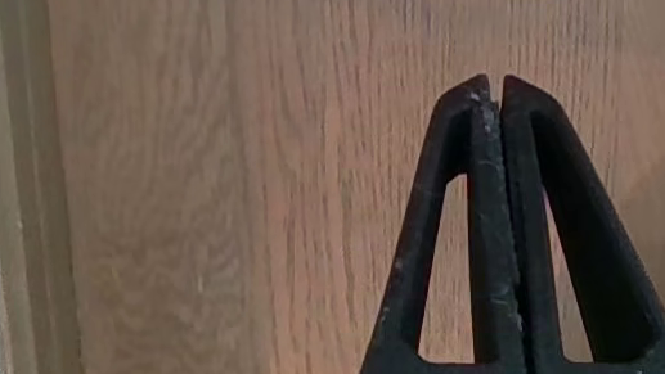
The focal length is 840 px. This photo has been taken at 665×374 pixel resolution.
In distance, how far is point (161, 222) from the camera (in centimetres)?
58.9

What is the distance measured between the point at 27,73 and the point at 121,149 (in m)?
0.077

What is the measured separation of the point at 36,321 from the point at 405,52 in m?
0.290

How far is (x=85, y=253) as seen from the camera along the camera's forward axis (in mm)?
600

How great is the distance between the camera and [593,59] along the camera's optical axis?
0.527 metres

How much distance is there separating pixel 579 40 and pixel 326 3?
0.541ft

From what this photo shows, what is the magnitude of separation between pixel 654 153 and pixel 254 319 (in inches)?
11.65

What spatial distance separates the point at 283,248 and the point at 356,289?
2.28 inches

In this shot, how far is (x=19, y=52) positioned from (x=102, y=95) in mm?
61

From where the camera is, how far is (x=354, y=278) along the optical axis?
1.917 ft

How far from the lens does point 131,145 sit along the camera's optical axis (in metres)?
0.577

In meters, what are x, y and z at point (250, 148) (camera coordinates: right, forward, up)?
(-0.054, 0.569, 0.025)

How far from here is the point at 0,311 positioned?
0.537 m

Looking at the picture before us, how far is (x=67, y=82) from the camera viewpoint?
1.870 ft

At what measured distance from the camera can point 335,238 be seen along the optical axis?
57.8cm

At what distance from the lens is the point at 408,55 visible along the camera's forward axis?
0.542 meters

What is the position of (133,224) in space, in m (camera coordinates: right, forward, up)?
(-0.134, 0.591, -0.025)

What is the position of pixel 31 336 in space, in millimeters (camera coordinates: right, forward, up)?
(-186, 552, -93)
